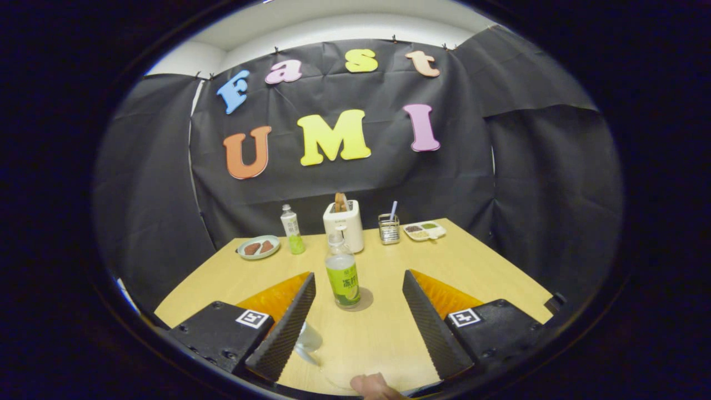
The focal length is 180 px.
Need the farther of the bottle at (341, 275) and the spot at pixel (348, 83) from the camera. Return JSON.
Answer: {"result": "spot at pixel (348, 83)"}
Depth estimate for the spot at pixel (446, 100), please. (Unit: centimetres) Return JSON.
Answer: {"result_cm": 74.9}
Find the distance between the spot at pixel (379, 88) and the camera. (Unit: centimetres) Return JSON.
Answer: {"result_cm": 75.3}
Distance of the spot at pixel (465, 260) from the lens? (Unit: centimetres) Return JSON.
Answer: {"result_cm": 43.7}
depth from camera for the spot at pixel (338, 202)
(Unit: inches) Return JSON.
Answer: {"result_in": 25.9}
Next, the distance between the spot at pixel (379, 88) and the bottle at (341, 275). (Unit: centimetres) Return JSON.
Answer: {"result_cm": 97.0}
